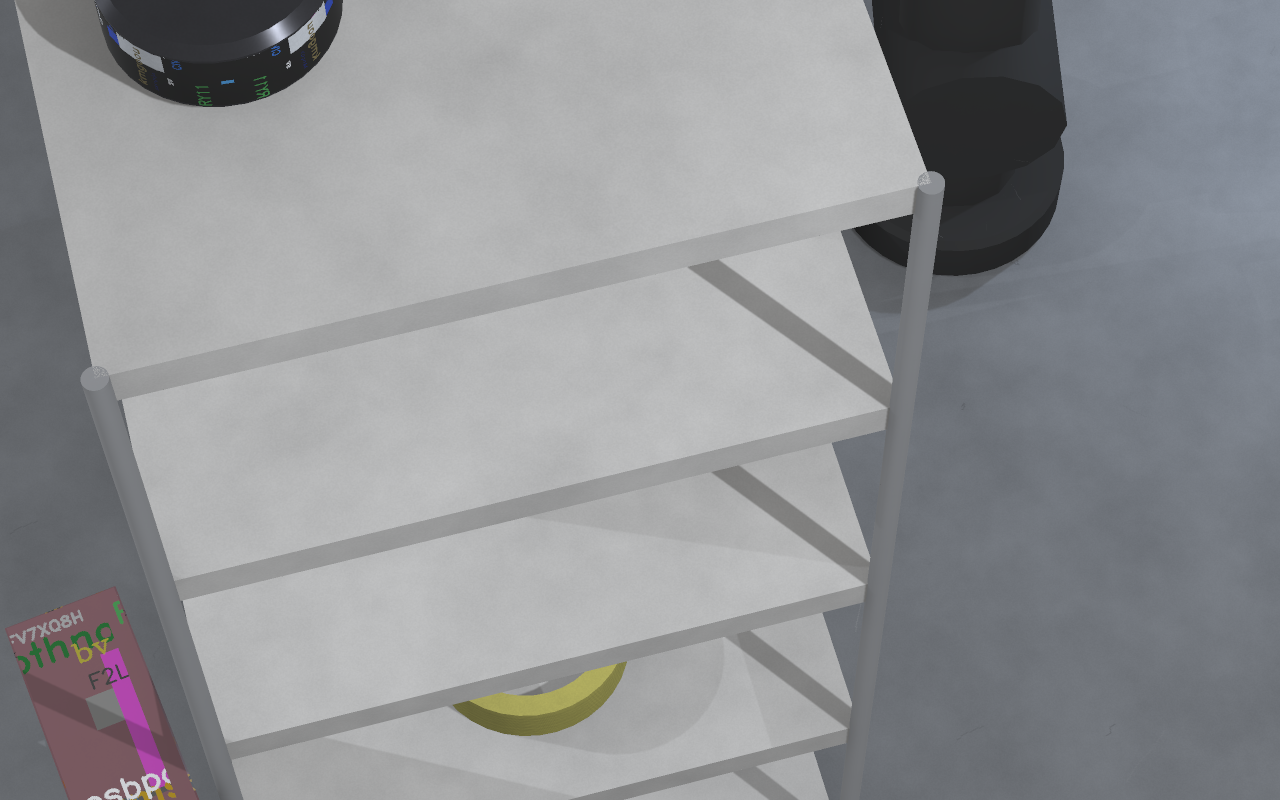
range to pixel [978, 119] (m)	1.69
pixel [73, 309] observed depth (m)	1.81
pixel [199, 180] observed depth (m)	1.08
nearer item, pixel [1085, 228] vs pixel [284, 370]	pixel [284, 370]
pixel [124, 695] depth (from camera) (m)	1.37
